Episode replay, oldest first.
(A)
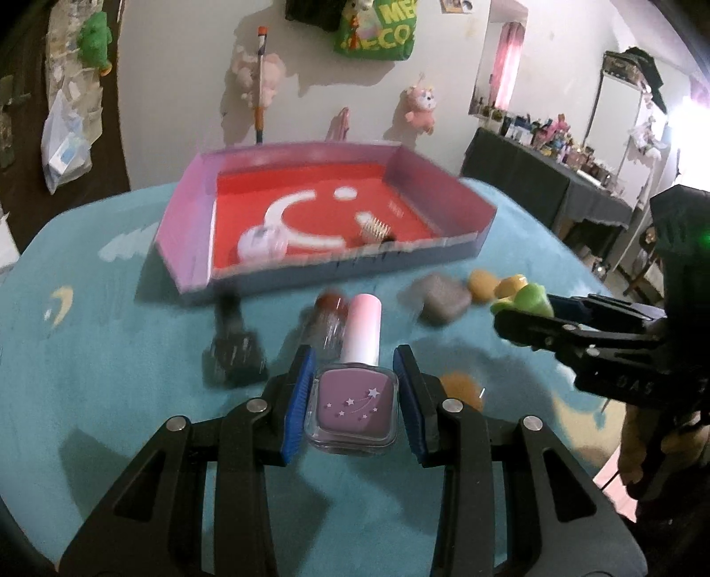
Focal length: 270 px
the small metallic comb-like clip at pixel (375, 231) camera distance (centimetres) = 27.2
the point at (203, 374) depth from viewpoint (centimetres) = 16.1
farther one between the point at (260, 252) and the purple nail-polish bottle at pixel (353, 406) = point at (260, 252)
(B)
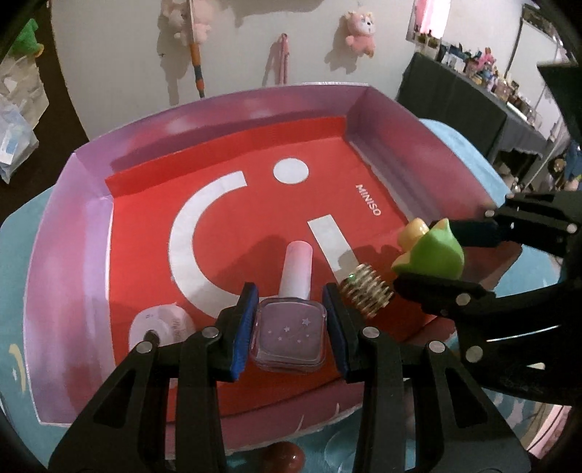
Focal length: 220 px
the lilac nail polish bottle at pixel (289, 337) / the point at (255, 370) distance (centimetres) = 4.5
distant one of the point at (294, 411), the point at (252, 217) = point at (252, 217)
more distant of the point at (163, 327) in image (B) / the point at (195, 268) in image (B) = point at (195, 268) in image (B)
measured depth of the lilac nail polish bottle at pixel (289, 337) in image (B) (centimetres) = 9.5
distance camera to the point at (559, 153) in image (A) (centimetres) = 118.8
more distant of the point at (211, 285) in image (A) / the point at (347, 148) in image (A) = point at (347, 148) in image (A)
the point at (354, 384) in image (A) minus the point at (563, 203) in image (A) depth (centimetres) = -76.6
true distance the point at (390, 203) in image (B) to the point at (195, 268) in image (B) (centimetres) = 17.2
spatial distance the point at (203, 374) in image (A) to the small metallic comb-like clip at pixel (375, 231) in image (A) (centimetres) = 20.3
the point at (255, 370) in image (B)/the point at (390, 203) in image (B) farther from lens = point at (390, 203) in image (B)
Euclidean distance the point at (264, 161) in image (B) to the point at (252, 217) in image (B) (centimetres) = 6.3
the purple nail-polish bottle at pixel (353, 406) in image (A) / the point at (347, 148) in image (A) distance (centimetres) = 37.5
